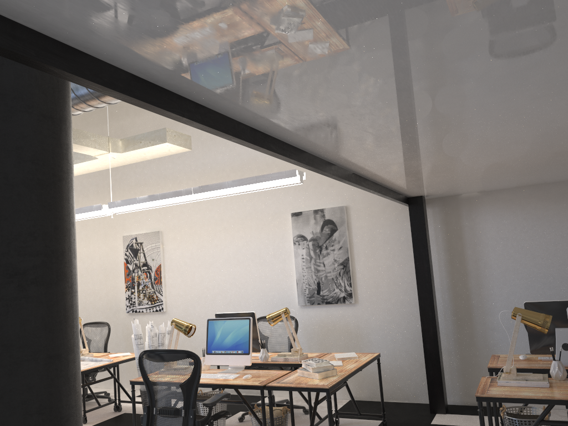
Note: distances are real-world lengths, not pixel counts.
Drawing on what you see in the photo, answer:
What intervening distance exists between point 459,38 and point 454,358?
4556 mm

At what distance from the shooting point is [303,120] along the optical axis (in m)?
2.30

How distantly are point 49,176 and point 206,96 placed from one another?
830mm

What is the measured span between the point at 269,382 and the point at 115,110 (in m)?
5.64

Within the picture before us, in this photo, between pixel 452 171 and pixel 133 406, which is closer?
pixel 452 171

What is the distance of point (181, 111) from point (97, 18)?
1.95 feet

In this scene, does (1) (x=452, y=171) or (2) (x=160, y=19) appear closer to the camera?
(2) (x=160, y=19)

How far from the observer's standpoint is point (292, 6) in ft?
4.26

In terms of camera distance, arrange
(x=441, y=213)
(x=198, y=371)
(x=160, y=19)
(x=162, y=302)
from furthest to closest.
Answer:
1. (x=162, y=302)
2. (x=441, y=213)
3. (x=198, y=371)
4. (x=160, y=19)

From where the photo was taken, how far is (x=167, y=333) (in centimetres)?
577

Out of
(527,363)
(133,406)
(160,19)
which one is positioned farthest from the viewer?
(133,406)

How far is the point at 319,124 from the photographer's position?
7.81 ft

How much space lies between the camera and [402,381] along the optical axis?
5629 mm

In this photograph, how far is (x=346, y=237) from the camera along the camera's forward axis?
597 centimetres

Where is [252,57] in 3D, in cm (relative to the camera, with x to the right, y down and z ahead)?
(-10, -53, 158)

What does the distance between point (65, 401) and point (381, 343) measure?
167 inches

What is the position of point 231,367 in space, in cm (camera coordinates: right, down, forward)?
(-49, 136, 455)

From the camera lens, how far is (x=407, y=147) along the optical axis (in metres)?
3.00

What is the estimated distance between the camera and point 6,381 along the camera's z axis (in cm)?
196

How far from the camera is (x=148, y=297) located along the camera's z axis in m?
7.30

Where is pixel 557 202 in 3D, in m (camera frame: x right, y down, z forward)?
(2.80, -0.19, 5.04)

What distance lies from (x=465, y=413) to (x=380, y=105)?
4.06 metres

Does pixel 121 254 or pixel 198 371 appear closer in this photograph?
pixel 198 371
